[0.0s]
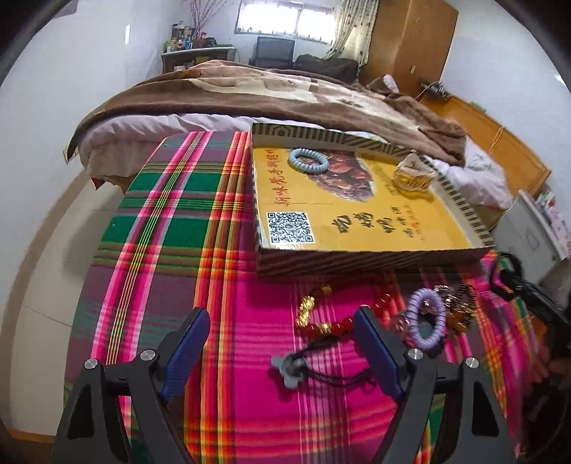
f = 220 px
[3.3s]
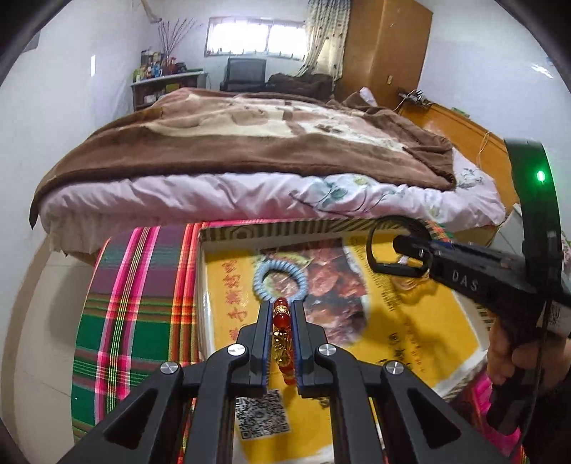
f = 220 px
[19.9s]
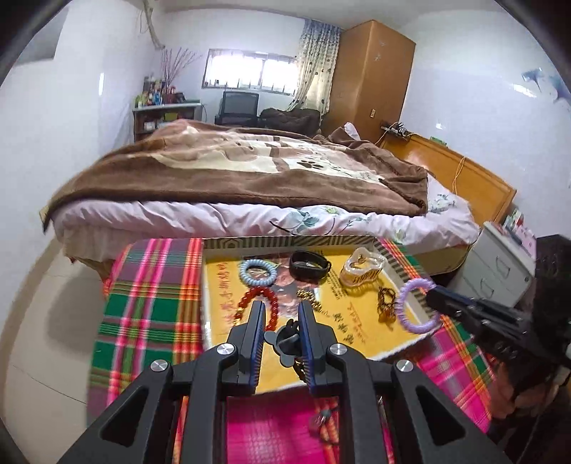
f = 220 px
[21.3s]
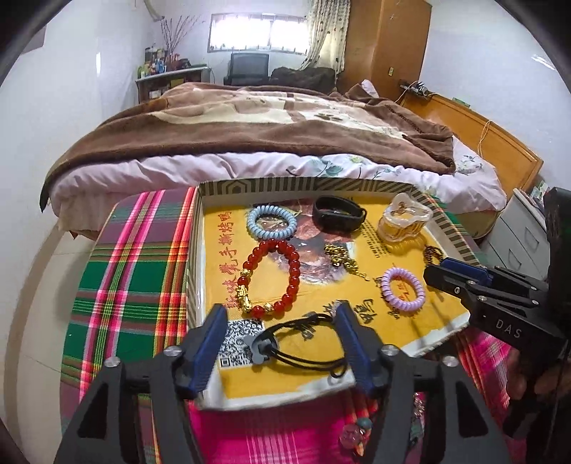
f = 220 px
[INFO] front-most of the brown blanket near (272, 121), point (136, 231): Point (136, 231).
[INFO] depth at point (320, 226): 0.248 meters.
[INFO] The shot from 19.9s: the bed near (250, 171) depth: 0.790 meters.
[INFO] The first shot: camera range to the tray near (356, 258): 0.154 meters.
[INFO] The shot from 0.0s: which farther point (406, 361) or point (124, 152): Point (124, 152).
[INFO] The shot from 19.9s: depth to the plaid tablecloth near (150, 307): 0.239 meters.
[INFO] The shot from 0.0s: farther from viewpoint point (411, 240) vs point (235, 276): Point (411, 240).
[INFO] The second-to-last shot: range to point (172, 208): 0.502 meters.
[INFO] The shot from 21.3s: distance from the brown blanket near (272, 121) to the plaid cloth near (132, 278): 0.694 meters.
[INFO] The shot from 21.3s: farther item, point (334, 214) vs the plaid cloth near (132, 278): Point (334, 214).
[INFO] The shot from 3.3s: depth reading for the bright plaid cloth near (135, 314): 0.169 meters.
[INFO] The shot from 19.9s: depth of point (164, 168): 0.638 meters.
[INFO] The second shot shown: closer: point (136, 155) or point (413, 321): Point (413, 321).
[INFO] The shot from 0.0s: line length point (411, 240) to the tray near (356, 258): 0.106 meters.
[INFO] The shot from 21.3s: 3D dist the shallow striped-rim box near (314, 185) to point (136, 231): 0.229 meters.
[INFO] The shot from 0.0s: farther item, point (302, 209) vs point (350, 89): Point (350, 89).
